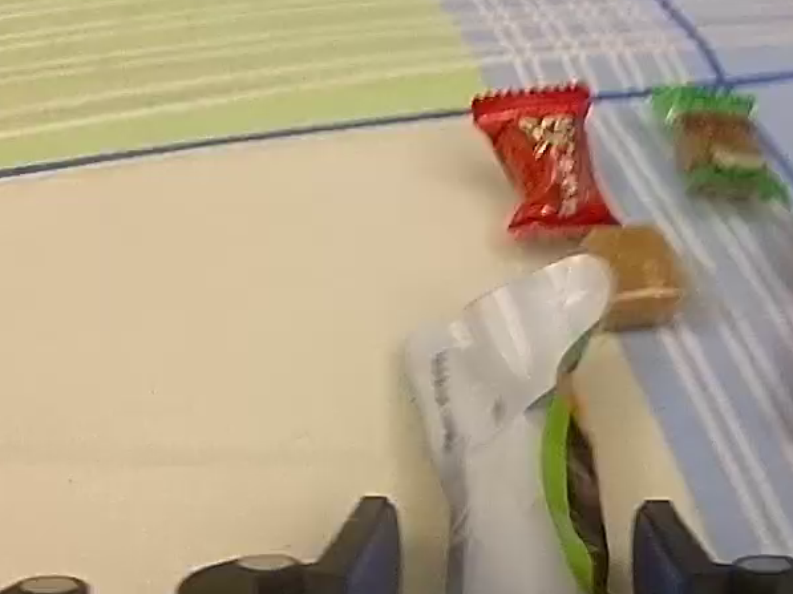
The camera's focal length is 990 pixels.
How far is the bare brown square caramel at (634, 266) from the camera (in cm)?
22.0
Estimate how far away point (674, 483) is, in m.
0.191
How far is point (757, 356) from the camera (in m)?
0.217
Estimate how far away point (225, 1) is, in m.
0.282
